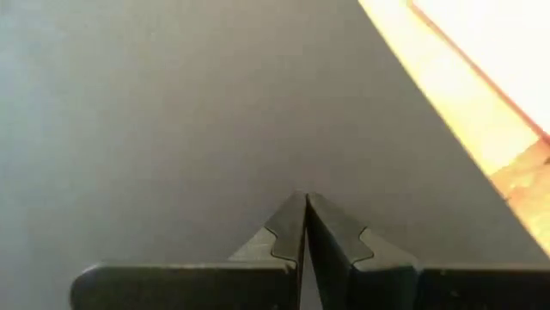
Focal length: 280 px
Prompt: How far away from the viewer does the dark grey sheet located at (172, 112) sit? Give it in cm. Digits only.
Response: 12.0

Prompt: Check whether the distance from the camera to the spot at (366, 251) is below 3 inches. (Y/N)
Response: Y

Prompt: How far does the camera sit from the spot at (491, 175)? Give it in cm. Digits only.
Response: 12.1

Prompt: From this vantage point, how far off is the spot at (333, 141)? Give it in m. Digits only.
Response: 0.118

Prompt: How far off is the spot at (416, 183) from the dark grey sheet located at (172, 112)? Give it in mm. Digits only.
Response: 108

